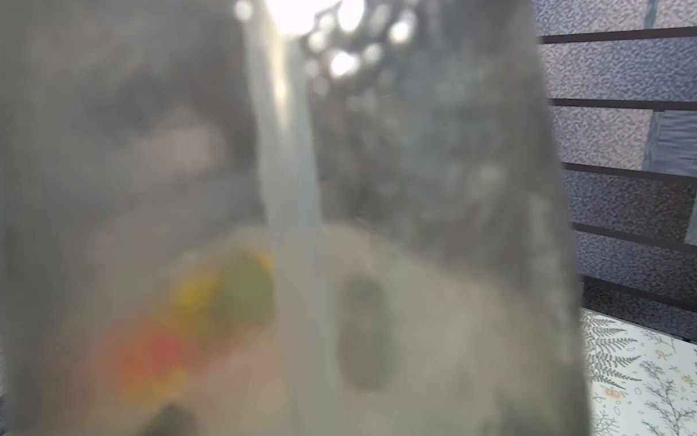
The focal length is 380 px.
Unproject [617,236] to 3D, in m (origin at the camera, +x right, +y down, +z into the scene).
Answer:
(0.413, 0.026, 0.603)

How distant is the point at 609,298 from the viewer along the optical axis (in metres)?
0.639

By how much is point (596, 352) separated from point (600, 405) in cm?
8.8

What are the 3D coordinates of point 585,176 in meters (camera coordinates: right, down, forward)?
(0.364, -0.061, 0.600)

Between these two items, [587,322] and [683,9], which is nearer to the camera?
[683,9]

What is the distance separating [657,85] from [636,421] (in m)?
0.390

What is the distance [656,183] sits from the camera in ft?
1.800

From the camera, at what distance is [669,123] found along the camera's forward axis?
1.692ft

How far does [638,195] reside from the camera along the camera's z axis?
567 millimetres

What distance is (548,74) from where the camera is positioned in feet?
1.900

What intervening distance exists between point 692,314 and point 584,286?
0.137m

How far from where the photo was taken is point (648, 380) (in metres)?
0.477

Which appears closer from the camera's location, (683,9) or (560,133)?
(683,9)

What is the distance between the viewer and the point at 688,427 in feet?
1.388

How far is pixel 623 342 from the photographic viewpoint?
533mm

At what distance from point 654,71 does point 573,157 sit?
5.59 inches

